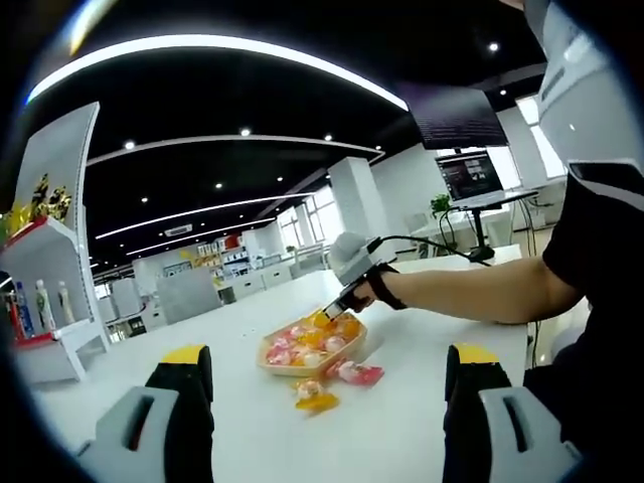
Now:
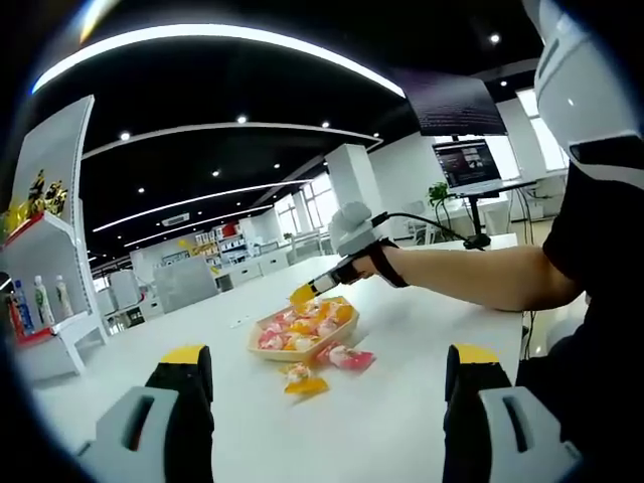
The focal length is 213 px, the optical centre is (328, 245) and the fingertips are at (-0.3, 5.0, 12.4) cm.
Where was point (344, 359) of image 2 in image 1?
[354, 375]
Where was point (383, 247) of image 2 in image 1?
[382, 272]
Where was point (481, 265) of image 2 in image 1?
[483, 282]
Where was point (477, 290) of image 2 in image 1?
[480, 307]
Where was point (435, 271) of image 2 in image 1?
[436, 292]
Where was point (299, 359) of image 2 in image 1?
[309, 375]
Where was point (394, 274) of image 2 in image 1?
[393, 298]
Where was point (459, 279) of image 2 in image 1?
[461, 298]
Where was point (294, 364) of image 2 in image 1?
[304, 379]
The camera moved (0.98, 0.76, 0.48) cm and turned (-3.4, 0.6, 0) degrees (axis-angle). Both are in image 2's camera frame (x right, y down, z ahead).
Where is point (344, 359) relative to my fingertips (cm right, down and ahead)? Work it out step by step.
Match in image 1: (354, 375)
Lens distortion: too large to triangulate
Depth by eye ≈ 24.1 cm
Right of the camera ≈ 2.0 cm
Down from the camera ≈ 14.4 cm
From the fingertips = (right, down, depth) - fingertips = (2.0, 14.4, 24.1) - (-0.3, 5.0, 12.4) = (2.3, 9.4, 11.7) cm
Between the fingers? no
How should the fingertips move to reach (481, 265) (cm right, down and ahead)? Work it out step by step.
Match in image 1: (483, 282)
Lens distortion: too large to triangulate
Depth by eye ≈ 23.3 cm
Right of the camera ≈ 20.6 cm
Down from the camera ≈ 2.6 cm
From the fingertips = (right, down, depth) - fingertips = (20.6, 2.6, 23.3) - (-0.3, 5.0, 12.4) = (20.9, -2.4, 10.9) cm
Between the fingers? no
